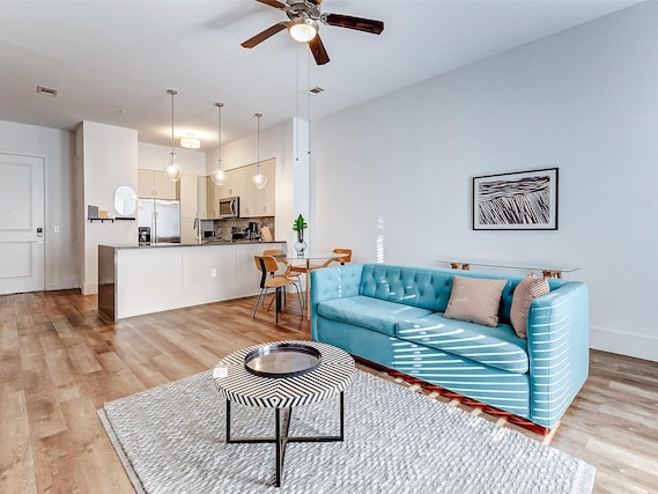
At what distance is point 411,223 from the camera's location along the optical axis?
185 inches

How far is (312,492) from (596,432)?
1649mm

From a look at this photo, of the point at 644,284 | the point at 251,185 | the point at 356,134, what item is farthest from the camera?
the point at 251,185

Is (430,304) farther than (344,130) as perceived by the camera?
No

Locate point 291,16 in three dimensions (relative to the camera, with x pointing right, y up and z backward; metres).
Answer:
(-0.29, 1.79, -2.69)

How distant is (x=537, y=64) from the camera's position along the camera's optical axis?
3554mm

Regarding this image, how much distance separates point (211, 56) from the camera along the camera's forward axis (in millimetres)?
3864

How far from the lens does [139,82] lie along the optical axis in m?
4.49

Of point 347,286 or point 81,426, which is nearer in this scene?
point 81,426

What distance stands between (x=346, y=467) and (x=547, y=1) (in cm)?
387

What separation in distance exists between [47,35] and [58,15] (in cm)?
47

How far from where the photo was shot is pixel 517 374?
6.64ft

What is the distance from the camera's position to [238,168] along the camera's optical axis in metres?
7.39

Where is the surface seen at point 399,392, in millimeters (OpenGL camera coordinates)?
(494, -1018, -2414)

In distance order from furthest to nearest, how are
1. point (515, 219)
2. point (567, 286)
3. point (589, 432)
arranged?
point (515, 219) → point (567, 286) → point (589, 432)

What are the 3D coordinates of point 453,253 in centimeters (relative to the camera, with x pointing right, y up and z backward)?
(155, -8, -427)

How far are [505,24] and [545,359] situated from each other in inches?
122

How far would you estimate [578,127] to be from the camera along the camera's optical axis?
130 inches

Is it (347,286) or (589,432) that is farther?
(347,286)

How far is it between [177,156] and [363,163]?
4.92 m

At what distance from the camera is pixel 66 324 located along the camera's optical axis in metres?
4.15

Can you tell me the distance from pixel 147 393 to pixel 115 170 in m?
5.24

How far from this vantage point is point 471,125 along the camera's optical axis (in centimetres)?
408
